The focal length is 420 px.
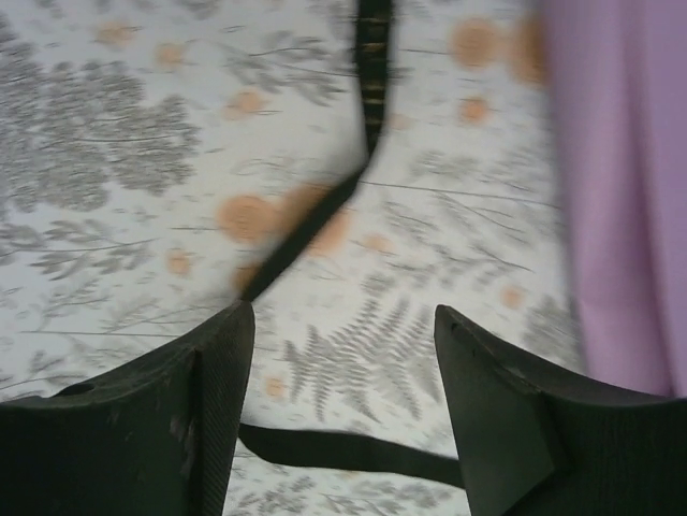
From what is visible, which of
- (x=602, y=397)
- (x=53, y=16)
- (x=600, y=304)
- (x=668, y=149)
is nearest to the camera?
(x=602, y=397)

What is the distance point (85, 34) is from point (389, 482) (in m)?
0.36

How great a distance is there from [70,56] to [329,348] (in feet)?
0.75

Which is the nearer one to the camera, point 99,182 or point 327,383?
point 99,182

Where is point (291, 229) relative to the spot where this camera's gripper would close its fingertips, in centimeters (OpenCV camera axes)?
(-3.1, -3.7, 11.6)

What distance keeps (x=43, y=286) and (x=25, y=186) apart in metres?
0.06

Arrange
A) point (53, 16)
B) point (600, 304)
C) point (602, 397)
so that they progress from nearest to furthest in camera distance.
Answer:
point (602, 397), point (53, 16), point (600, 304)

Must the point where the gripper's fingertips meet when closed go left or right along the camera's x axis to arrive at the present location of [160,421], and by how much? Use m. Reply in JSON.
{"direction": "left", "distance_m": 0.034}

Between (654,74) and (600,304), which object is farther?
(600,304)

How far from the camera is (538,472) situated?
6.7 centimetres

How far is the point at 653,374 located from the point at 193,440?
0.34m

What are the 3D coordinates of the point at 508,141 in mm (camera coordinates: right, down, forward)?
(109, -76, 271)

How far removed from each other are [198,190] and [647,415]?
0.24m

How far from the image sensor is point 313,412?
0.30 metres

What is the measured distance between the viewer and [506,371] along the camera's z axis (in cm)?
8.5

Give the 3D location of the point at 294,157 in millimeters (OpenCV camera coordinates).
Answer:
(-27, -61, 254)

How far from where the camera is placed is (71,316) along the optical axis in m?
0.26

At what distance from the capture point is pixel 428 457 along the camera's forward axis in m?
0.33

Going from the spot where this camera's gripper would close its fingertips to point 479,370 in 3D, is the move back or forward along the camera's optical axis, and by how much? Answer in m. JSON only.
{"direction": "back", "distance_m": 0.053}

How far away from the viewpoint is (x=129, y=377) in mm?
87

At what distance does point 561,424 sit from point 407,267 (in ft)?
0.74

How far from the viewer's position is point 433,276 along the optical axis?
28.9 centimetres

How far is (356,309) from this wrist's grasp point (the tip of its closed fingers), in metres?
0.14

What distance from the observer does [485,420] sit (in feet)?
0.30

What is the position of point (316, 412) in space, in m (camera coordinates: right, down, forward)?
(-0.017, 0.111, 0.305)

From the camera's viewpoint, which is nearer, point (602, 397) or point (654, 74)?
point (602, 397)

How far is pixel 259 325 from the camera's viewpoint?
0.918 feet
